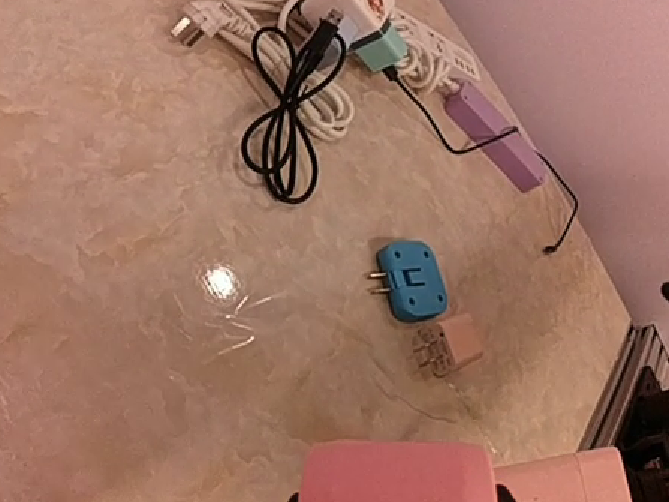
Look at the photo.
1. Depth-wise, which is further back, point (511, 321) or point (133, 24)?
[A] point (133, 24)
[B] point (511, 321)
[B] point (511, 321)
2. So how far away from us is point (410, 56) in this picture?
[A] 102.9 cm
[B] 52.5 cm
[B] 52.5 cm
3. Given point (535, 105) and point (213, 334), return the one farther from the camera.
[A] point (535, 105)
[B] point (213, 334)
[A] point (535, 105)
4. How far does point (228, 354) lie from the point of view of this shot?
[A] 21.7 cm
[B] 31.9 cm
[B] 31.9 cm
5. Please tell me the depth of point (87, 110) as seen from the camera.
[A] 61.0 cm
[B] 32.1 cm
[B] 32.1 cm
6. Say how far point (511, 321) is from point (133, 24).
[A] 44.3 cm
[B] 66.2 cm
[A] 44.3 cm
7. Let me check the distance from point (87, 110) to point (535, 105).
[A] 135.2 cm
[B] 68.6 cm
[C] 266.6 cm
[B] 68.6 cm
